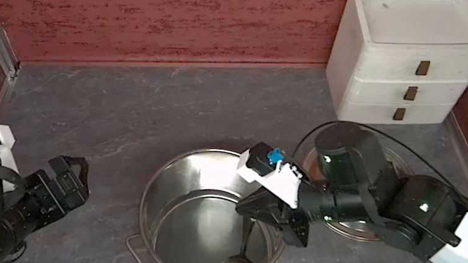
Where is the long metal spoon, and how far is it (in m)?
(105, 250), 0.905 m
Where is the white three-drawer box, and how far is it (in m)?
(392, 71), 0.989 m
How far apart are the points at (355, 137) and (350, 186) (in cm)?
6.0
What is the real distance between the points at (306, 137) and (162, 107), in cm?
61.5
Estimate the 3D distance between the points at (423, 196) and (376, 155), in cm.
6.4
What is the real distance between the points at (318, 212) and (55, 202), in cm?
32.7
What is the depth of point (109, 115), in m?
1.134
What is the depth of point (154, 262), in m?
0.715
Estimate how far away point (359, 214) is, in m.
0.542
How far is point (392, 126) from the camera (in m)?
1.093
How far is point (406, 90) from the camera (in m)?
1.013
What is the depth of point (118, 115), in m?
1.142
